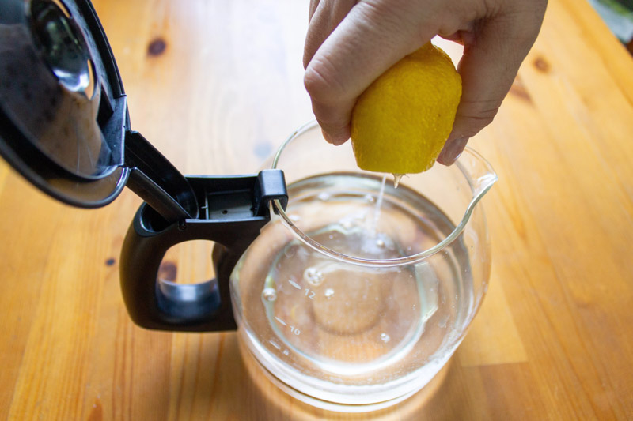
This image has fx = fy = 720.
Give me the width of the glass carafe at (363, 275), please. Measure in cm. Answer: 12.6
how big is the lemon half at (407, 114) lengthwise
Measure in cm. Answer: 6.4
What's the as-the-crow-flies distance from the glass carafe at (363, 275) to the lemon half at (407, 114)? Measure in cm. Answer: 11.1
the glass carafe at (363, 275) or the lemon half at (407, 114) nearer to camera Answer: lemon half
